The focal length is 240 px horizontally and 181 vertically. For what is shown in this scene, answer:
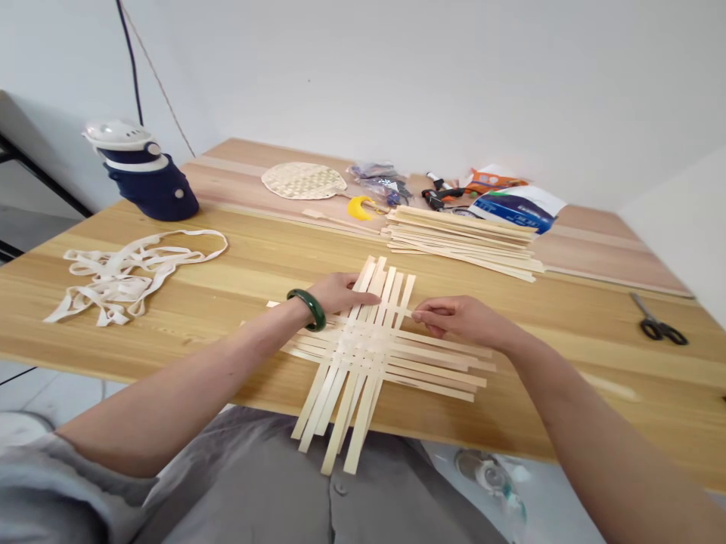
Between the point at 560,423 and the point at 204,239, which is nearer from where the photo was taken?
the point at 560,423

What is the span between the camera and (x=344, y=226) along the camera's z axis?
0.501 metres

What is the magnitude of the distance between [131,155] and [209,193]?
0.180 meters

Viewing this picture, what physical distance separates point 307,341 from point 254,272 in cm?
17.9

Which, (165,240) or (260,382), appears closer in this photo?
(260,382)

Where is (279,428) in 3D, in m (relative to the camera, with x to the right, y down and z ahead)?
(-0.099, 0.245, 0.276)

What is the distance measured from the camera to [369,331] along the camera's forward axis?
316mm

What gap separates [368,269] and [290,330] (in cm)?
15.5

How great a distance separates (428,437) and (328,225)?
1.508 feet

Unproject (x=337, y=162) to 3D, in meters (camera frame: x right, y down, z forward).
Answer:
(-0.074, -0.414, 0.681)

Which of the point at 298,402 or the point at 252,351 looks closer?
the point at 252,351

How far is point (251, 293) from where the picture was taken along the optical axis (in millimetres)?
355

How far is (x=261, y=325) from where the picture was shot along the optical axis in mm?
225

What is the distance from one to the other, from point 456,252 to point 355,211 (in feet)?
0.830

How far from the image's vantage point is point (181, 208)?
0.414m

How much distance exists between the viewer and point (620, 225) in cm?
78.1

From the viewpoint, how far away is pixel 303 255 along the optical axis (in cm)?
42.3

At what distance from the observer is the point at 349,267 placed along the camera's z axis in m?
0.425

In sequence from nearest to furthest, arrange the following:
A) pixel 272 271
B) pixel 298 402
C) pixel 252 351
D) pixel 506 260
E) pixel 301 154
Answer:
pixel 252 351
pixel 298 402
pixel 272 271
pixel 506 260
pixel 301 154

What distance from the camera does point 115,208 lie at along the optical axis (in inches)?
17.05

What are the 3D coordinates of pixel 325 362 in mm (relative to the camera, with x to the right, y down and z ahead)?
(-47, 148, 291)

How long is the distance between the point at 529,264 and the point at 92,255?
78.8 cm

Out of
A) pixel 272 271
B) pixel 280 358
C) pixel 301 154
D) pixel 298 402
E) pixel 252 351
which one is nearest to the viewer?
pixel 252 351
